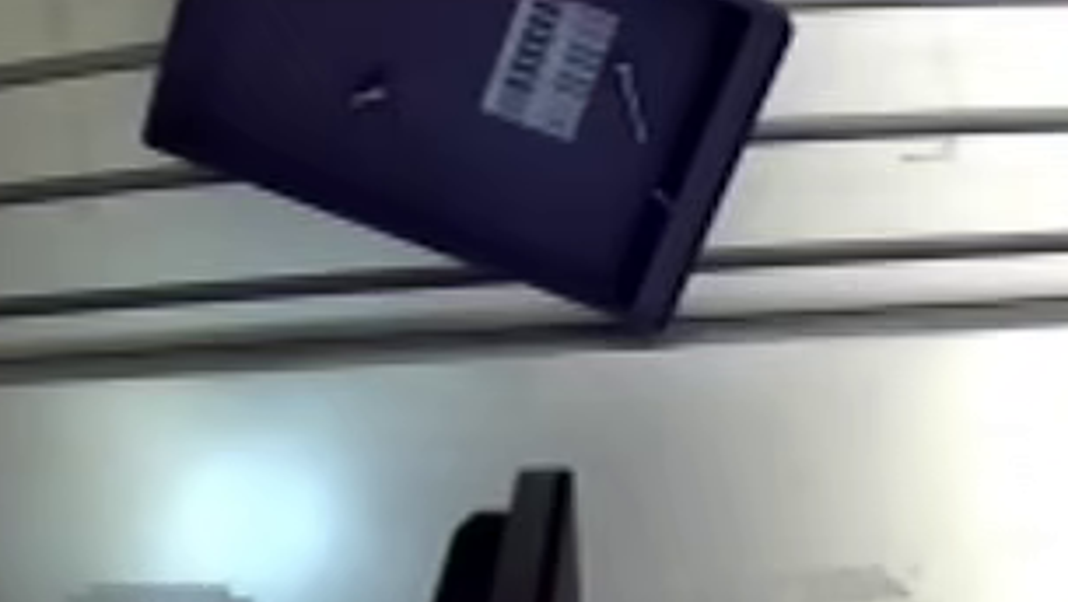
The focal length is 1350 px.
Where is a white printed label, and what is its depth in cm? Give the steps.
Location: (558, 36)
Edges: (525, 127), (572, 3)
Apparent size = √((572 - 525)² + (127 - 3)²) = 133 px
Actual size ≈ 4.9 cm
Depth = focal length × actual size / apparent size = 1350 × 4.9 / 133 = 49.7 cm
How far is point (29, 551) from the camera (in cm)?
56.6
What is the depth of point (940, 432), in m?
0.537
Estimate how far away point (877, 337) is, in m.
0.522
